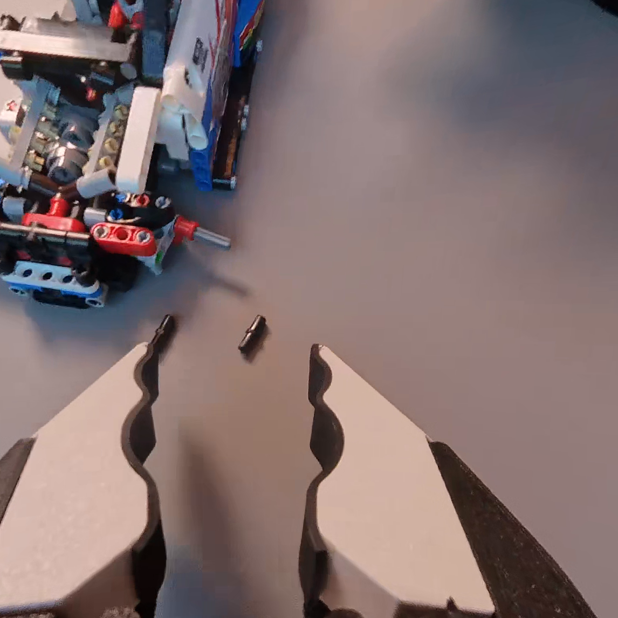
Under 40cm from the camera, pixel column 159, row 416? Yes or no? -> yes
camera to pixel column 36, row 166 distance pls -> 16cm
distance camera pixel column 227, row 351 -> 17cm
